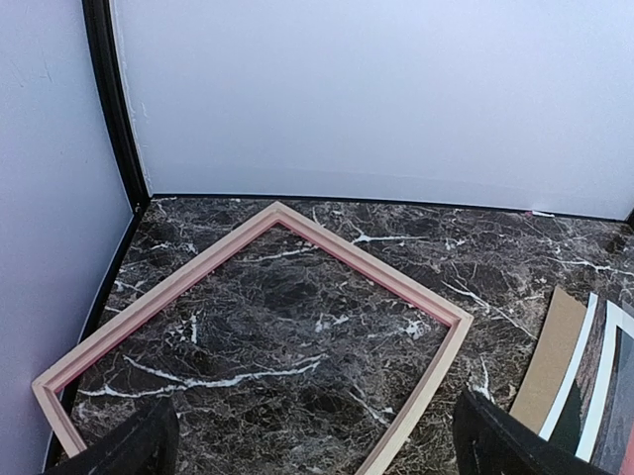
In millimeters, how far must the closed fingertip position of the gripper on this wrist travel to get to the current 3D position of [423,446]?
279

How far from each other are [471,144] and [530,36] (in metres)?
0.215

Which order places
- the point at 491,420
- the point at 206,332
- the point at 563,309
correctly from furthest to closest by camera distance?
the point at 563,309
the point at 206,332
the point at 491,420

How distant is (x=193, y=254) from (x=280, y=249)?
124 millimetres

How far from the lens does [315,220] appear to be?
52.7 cm

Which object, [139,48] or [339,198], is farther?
[339,198]

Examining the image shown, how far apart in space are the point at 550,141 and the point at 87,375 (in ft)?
2.633

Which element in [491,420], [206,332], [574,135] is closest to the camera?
[491,420]

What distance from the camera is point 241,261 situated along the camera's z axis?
17.99 inches

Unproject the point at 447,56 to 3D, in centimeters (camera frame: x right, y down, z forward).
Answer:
(20.2, -26.4, 41.7)

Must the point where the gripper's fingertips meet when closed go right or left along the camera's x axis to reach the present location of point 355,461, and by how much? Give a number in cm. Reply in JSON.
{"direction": "right", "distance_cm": 4.3}

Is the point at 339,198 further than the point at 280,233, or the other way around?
the point at 339,198

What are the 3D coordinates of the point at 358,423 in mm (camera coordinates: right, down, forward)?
(51, 188, 310)

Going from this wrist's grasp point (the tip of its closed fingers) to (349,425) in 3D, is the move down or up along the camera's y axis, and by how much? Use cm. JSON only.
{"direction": "down", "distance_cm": 13.5}

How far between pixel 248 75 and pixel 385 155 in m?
0.251

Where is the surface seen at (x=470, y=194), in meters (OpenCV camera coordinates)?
(0.302, -0.083, 0.584)

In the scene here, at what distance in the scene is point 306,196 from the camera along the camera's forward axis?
1.925 feet

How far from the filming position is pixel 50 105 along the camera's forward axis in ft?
1.009

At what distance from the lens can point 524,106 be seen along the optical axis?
460mm

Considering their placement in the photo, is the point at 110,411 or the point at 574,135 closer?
the point at 110,411

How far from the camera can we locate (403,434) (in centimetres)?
28.1

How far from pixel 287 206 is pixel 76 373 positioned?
0.396 m

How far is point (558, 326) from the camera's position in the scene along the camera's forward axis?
39.1 cm

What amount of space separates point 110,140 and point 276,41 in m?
0.305

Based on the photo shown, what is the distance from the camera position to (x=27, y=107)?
0.267 meters

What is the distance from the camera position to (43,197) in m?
0.316

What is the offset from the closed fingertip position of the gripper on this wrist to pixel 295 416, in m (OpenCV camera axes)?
(-0.015, 0.126, 0.220)
